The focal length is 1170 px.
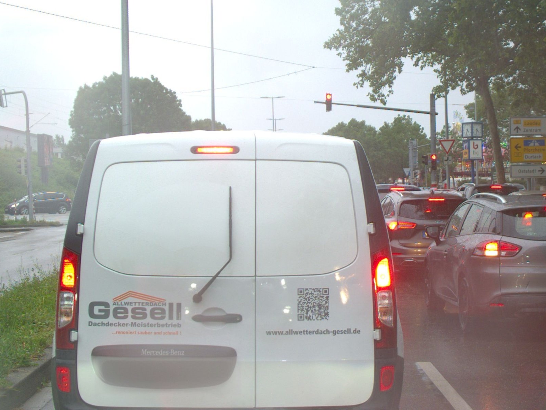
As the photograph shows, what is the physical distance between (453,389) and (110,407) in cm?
161

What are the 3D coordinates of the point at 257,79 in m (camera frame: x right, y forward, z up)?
(-0.07, 5.51, 0.59)

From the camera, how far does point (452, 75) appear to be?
5331 centimetres

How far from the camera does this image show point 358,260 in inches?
217

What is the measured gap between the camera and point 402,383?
18.3ft

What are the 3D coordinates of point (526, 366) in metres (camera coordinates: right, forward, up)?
(2.51, 11.57, -1.59)

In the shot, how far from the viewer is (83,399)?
216 inches

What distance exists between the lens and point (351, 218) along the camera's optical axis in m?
5.54

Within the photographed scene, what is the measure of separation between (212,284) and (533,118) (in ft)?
129

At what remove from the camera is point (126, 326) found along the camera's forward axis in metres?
5.54

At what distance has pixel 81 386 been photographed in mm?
5412

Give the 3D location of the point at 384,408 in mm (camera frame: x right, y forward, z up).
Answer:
(522, 5466, -944)

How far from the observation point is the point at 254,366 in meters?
5.46

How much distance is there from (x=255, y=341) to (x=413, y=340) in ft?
2.52

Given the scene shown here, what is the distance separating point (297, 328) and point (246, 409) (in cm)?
44

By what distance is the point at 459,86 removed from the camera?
5276cm

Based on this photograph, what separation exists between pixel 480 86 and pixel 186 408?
43.1 m

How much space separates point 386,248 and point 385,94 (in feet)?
154
